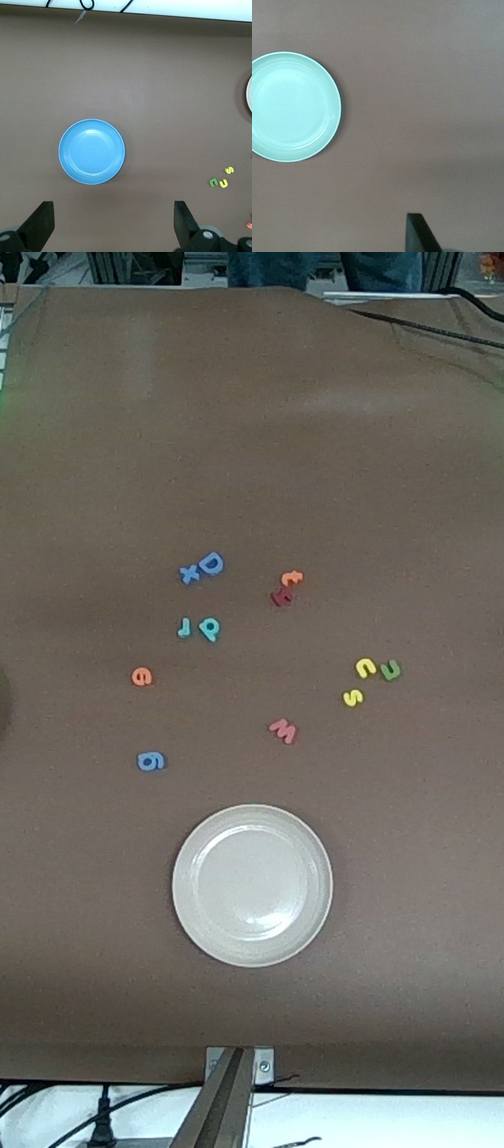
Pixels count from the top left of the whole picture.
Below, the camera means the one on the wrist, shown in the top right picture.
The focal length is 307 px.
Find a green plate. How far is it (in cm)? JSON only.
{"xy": [285, 106], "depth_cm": 56.4}
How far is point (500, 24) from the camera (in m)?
0.539
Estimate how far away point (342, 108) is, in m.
0.566
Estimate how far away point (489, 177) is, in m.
0.581
